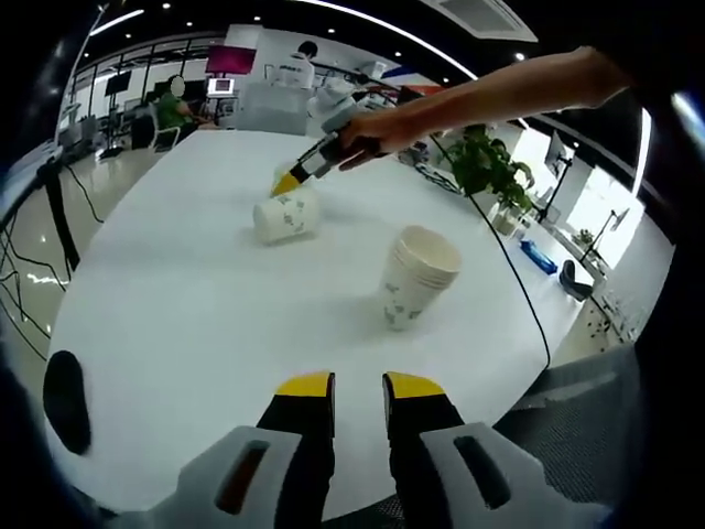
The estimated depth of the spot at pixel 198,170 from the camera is 452 millimetres.
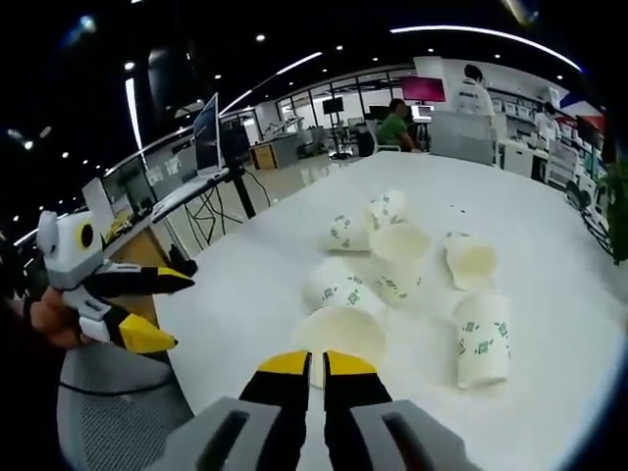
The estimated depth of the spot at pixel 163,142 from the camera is 3935 millimetres.
